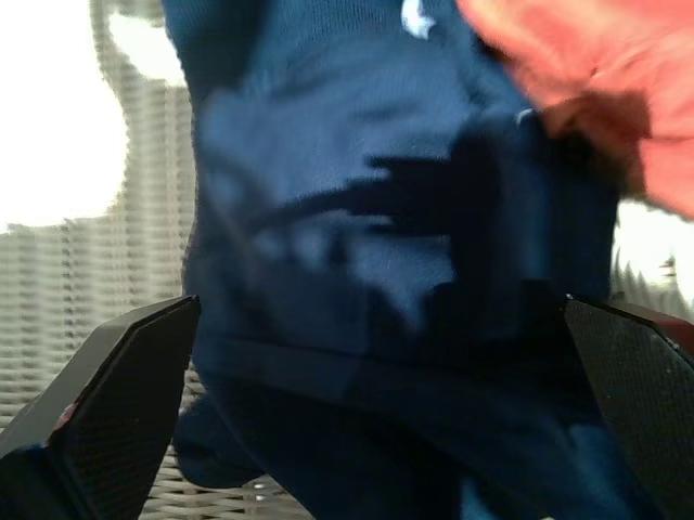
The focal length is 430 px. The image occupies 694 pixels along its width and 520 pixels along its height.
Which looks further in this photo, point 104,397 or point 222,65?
point 222,65

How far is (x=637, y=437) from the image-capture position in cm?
8.1

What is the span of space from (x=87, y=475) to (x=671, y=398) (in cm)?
9.6

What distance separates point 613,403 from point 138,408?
0.093 meters

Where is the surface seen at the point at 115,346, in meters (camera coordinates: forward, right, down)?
(0.074, -0.040, 0.015)

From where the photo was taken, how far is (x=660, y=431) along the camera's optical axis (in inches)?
2.98

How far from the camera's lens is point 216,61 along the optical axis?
140 millimetres

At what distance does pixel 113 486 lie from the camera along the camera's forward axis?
68 millimetres

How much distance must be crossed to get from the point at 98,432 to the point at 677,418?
9.6cm

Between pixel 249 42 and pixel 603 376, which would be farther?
pixel 249 42

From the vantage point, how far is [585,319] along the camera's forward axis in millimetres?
98

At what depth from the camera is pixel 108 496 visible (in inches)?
2.62

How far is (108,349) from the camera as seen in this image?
0.242 ft

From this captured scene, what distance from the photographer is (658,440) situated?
2.99 inches

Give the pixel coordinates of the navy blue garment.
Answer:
[359, 248]

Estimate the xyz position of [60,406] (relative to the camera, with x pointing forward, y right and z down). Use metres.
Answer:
(0.062, -0.042, 0.022)

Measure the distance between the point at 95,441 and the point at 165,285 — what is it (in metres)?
0.114

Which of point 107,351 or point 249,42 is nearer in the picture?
point 107,351
